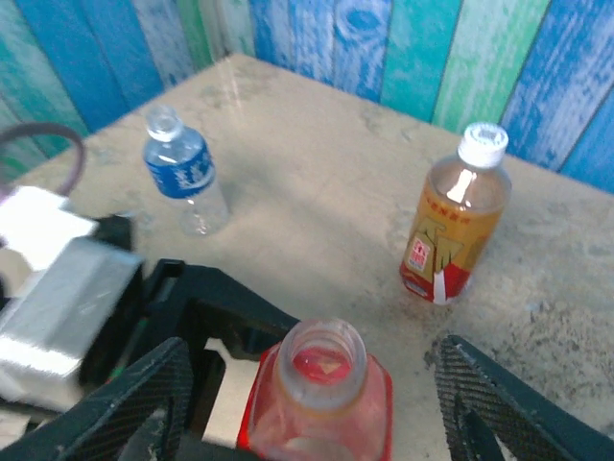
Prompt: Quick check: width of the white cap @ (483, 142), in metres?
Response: approximately 0.031 metres

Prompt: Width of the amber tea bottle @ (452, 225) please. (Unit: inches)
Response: approximately 2.4 inches

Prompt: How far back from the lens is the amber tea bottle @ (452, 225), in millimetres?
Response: approximately 293 millimetres

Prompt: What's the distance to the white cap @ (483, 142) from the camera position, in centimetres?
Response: approximately 25.6 centimetres

